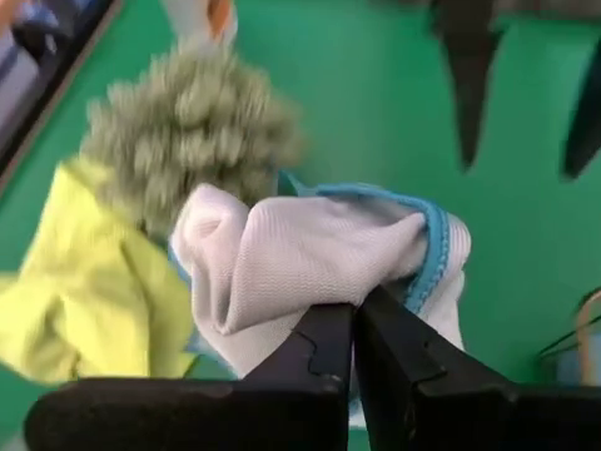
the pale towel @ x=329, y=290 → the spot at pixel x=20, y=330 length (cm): 28.8
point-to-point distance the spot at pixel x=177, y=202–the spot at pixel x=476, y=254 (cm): 24.3
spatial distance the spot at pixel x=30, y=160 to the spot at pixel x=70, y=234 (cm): 12.4
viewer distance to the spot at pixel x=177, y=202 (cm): 26.4
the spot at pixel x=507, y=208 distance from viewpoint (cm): 35.3
